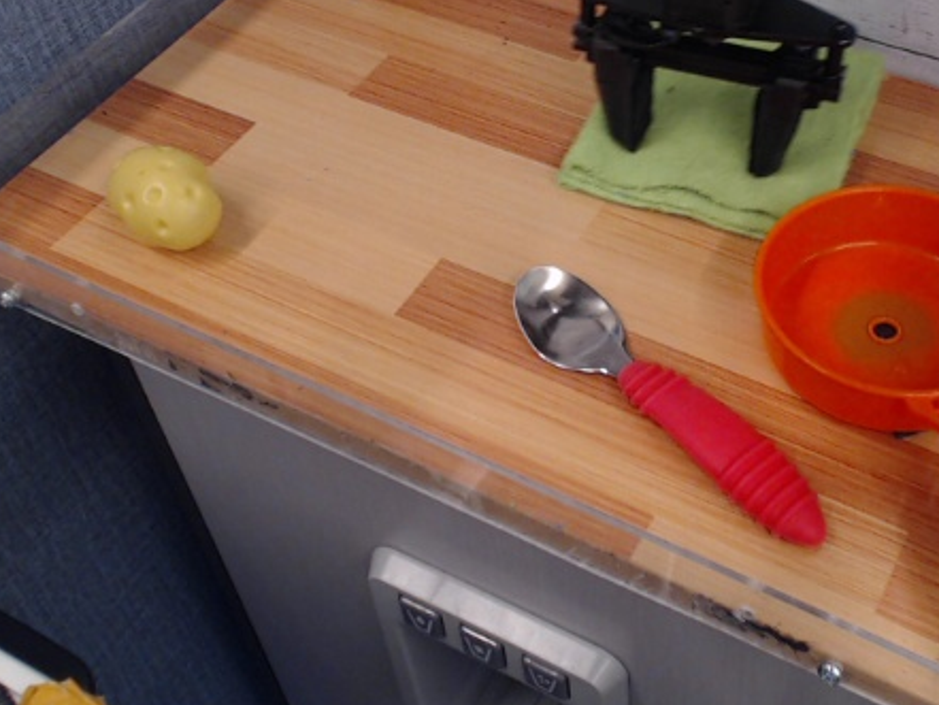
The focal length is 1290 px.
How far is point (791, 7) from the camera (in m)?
0.459
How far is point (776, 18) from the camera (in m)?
0.455
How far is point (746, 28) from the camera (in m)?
0.450
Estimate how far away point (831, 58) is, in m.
0.456
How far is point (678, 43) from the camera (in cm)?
47.3
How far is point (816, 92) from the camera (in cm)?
46.5
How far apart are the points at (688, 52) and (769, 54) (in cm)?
2.9
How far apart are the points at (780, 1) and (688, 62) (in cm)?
4.0
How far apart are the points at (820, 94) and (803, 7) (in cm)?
3.2
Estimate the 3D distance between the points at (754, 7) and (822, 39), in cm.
2.9
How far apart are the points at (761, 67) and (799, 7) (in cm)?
2.5
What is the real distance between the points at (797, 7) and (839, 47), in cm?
2.3
